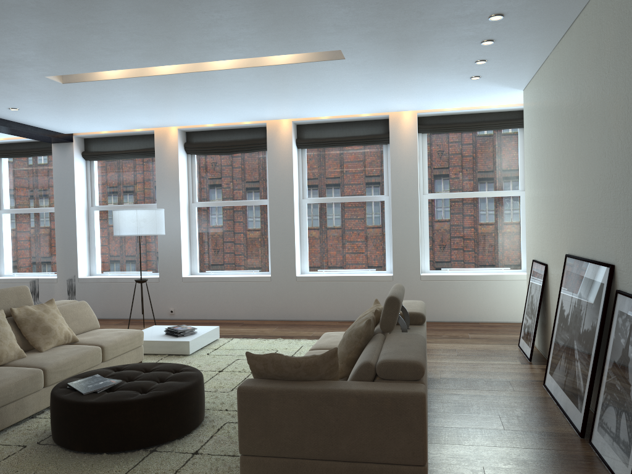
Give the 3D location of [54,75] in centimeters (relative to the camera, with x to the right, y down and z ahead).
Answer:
(-260, -161, 544)

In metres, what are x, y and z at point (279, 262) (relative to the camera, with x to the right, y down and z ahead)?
(-0.55, 0.39, 8.28)

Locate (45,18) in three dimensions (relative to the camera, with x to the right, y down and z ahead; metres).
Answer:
(-1.97, -1.59, 3.99)

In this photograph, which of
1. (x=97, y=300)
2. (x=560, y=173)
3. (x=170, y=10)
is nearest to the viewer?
(x=170, y=10)

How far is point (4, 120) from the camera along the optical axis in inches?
294

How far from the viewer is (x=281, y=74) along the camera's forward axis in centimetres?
562

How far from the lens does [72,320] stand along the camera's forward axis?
5.55m

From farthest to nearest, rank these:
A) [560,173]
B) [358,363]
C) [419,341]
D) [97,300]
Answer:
[97,300]
[560,173]
[419,341]
[358,363]

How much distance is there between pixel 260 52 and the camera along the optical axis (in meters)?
4.90

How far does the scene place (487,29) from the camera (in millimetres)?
4468

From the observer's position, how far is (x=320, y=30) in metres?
4.38

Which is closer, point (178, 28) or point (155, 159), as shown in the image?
point (178, 28)

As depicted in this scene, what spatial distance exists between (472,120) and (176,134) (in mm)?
4504

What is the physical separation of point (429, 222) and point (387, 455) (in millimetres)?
5691

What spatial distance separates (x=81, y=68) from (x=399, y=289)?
366 centimetres

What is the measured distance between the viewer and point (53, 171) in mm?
9013

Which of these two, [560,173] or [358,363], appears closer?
[358,363]

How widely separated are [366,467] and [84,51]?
13.4ft

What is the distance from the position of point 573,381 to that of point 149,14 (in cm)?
405

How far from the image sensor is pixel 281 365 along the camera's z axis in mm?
2977

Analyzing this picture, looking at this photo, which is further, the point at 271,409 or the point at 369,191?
the point at 369,191

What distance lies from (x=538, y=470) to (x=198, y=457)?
203 centimetres

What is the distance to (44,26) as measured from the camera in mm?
4139
